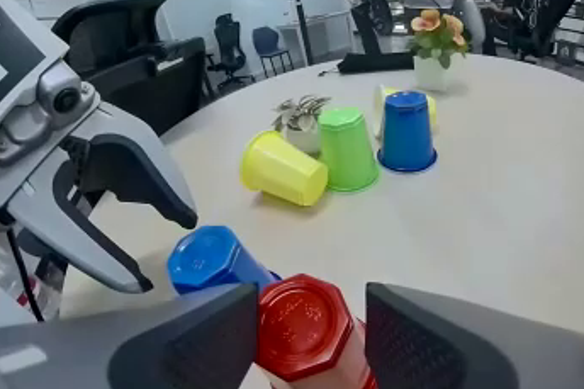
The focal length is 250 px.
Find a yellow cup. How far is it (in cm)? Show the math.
Location: (274, 169)
Edge pixels: (243, 154), (327, 181)
Span in the image = √((327 - 243)² + (181 - 154)²) = 88 px
Real span ≈ 9.3 cm
Depth = focal length × real span / span in the image = 250 × 9.3 / 88 = 26.4 cm
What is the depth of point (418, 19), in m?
0.411
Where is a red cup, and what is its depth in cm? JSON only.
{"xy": [311, 355], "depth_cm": 8.6}
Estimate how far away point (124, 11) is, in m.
0.398
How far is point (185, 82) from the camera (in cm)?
65.6
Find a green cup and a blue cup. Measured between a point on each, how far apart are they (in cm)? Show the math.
Green cup: pixel (345, 138), depth ≈ 25.4 cm
Blue cup: pixel (406, 138), depth ≈ 26.9 cm
Offset in the image plane ≈ 6.9 cm
Depth offset = 26.9 - 25.4 = 1.5 cm
Total distance = √(offset in the image plane² + depth offset²) = √(6.9² + 1.5²) = 7.1 cm
